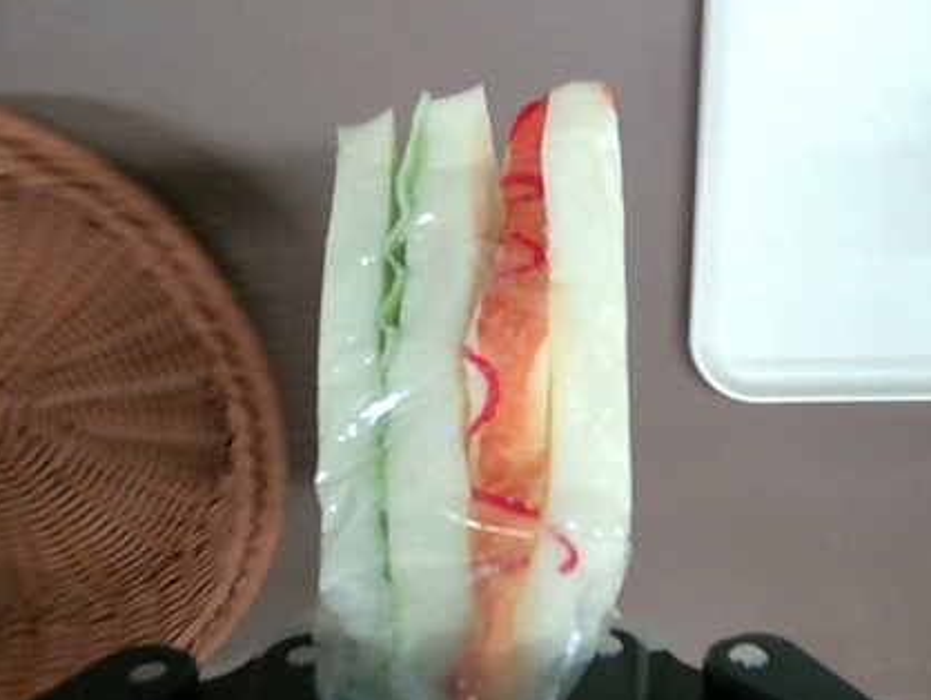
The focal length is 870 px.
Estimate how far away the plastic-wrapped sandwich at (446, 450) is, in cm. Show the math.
Physical size ≈ 4.4 cm
Endpoints: (321, 450), (629, 450)
Size in pixels = 629 - 321 = 308 px
Distance from the camera = focal length · physical size / size in pixels = 870 · 4.4 / 308 = 12.4 cm
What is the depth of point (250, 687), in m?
0.107
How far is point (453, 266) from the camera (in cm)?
13.3
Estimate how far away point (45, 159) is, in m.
0.323
